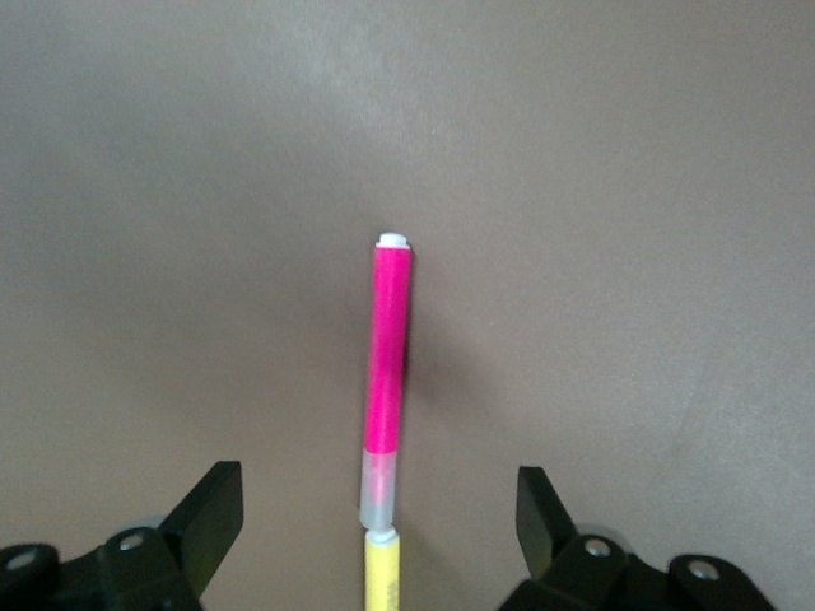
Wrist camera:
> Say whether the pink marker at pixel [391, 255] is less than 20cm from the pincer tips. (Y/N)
Y.
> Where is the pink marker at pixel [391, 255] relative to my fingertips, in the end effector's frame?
Right: 0.2cm, up: 8.2cm, forward: 5.5cm.
